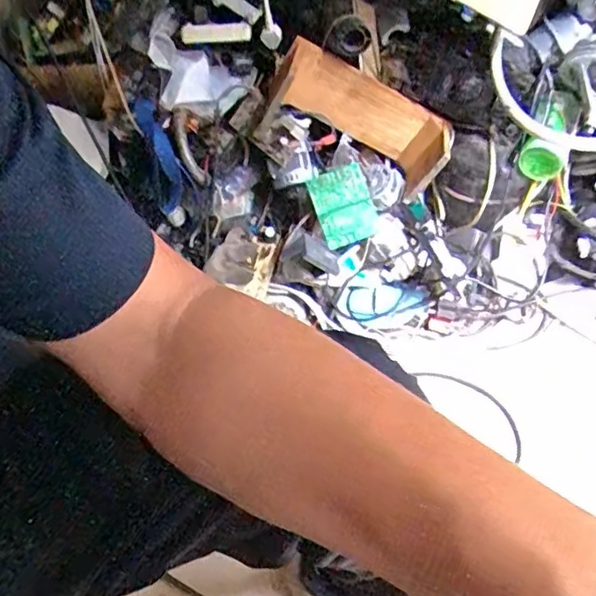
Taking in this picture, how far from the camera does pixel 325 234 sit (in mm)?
1001

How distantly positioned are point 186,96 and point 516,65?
1.725 feet

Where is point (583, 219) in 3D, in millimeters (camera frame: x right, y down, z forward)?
(481, -132, 993)

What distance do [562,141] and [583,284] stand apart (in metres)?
0.272

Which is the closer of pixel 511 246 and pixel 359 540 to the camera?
pixel 359 540

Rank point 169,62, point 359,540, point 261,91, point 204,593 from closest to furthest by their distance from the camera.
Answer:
point 359,540 → point 204,593 → point 169,62 → point 261,91

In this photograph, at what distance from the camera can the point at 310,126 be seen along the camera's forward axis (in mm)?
1038

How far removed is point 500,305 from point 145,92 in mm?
669

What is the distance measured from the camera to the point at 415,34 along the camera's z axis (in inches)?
37.79

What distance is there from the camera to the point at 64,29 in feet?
2.944

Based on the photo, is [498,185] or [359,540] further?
[498,185]

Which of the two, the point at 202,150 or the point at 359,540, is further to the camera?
the point at 202,150

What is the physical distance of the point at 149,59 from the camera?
90.7 cm

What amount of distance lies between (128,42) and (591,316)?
866mm

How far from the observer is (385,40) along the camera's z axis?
3.339 ft

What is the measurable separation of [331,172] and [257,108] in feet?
0.573

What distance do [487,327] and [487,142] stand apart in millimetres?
306

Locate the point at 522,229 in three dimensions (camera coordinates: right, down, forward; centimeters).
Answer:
(38.6, -11.8, 101.4)

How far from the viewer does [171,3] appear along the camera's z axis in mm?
903

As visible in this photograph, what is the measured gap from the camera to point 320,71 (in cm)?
98.2

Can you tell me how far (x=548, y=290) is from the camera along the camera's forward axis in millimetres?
1026

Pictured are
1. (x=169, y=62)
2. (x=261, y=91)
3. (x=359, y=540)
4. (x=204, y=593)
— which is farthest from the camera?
(x=261, y=91)

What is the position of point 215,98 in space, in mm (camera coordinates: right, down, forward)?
(-138, -335, 1001)
